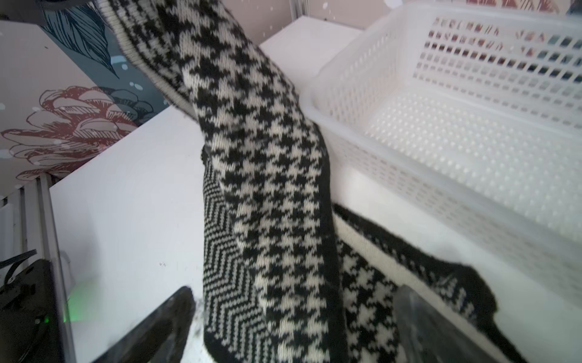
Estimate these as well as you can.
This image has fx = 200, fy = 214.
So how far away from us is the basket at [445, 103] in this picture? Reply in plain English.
The scene depth at the basket is 0.322 m.
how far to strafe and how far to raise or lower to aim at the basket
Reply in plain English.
The horizontal and vertical correction to target the basket is 0.242 m right and 0.045 m up.
